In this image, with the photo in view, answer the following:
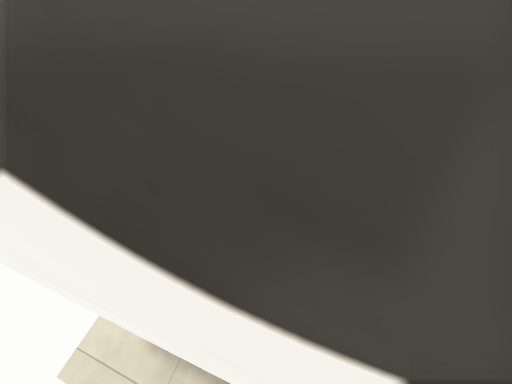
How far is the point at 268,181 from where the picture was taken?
142 millimetres

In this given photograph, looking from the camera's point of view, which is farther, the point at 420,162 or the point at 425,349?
the point at 425,349

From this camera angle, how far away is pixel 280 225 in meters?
0.171

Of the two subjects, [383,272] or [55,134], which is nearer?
[383,272]

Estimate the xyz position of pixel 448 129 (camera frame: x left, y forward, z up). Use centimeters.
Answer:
(-5.9, 8.6, 1.9)

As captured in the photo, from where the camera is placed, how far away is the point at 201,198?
18.5 centimetres

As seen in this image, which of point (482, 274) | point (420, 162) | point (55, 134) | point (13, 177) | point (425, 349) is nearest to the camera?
point (420, 162)

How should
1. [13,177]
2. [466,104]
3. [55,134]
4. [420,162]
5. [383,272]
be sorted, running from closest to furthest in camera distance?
[466,104] → [420,162] → [383,272] → [55,134] → [13,177]

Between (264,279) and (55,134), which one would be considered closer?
(55,134)

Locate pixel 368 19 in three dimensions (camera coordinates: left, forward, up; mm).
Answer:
(-29, 73, 44)

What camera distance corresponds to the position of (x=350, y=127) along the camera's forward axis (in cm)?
9.9

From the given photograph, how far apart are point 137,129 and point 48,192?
0.244 meters

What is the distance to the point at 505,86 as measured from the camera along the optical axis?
7.2 centimetres

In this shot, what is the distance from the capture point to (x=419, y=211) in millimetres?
117

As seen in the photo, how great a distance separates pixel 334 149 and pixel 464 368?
0.802ft

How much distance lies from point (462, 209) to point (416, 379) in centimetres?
30.3

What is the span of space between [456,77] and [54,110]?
7.98 inches

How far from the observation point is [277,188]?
0.144 metres

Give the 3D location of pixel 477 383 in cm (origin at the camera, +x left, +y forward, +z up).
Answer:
(-19.2, 24.6, -16.6)

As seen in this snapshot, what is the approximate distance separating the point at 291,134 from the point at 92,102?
0.363 ft

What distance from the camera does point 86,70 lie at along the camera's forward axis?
132 millimetres

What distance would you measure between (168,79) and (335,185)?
84 millimetres

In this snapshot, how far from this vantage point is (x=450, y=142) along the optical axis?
0.089m
